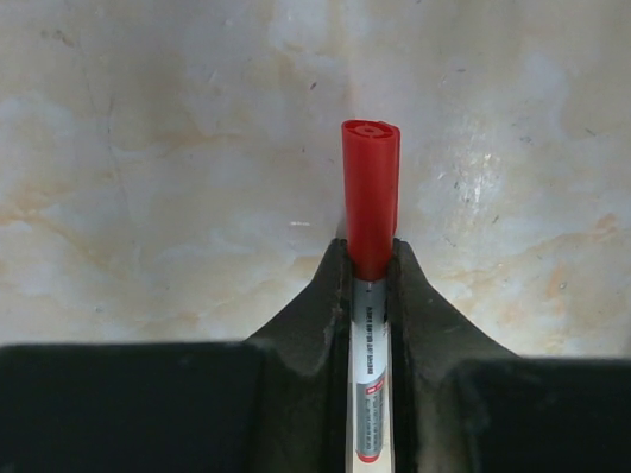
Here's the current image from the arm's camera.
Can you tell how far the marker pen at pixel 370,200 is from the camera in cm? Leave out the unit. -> 11.5
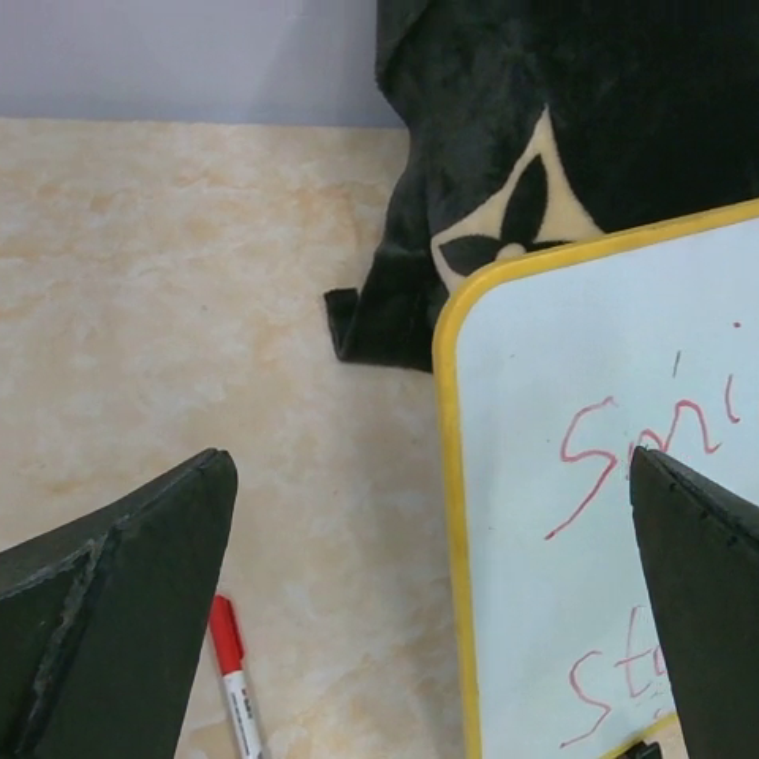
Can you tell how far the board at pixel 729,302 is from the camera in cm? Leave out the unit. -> 26.6
